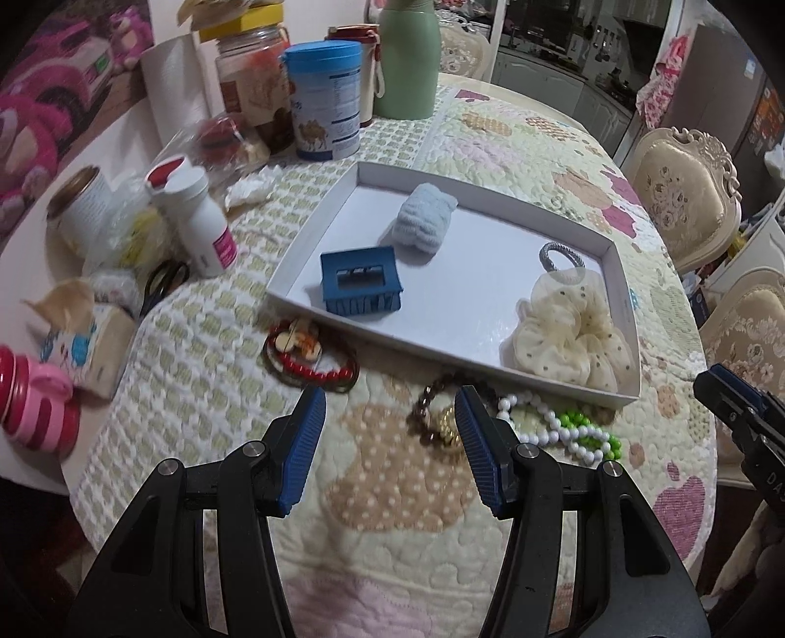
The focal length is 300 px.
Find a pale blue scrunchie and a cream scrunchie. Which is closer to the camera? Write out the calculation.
Pale blue scrunchie: pixel (424, 221), depth ≈ 26.8 cm
Cream scrunchie: pixel (574, 338), depth ≈ 22.7 cm
Compare the depths: 22.7 < 26.8
Closer to the camera: cream scrunchie
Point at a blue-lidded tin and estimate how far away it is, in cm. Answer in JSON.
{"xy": [326, 102], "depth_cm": 30.7}
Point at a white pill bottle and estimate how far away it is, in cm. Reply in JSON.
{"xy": [196, 221], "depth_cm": 21.8}
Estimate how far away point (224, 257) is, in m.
0.26
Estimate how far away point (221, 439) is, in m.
0.20
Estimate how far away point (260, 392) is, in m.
0.22
